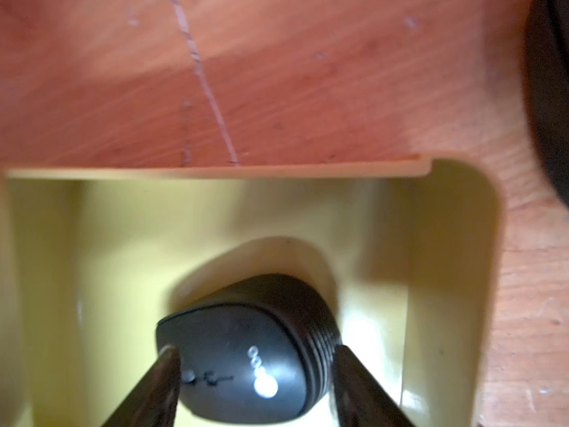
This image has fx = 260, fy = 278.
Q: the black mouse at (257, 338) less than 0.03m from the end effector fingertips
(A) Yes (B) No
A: A
